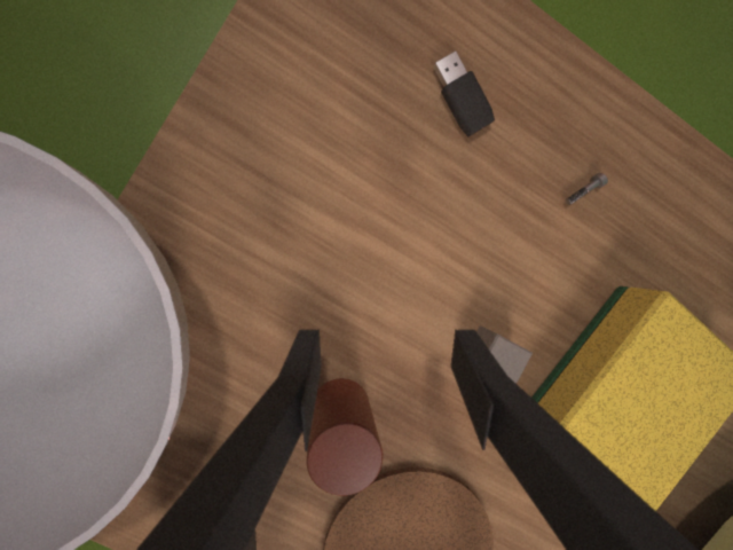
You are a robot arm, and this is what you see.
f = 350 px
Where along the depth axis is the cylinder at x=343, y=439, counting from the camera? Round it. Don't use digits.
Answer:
fourteen centimetres
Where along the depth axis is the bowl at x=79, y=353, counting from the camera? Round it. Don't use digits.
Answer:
sixteen centimetres
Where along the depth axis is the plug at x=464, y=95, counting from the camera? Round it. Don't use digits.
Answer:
seventeen centimetres
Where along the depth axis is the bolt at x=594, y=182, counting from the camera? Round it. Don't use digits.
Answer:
nineteen centimetres
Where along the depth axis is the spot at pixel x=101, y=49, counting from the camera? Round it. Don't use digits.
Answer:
sixteen centimetres
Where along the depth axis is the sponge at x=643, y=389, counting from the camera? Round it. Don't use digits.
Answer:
seventeen centimetres
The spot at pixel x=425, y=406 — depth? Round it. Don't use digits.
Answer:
nineteen centimetres
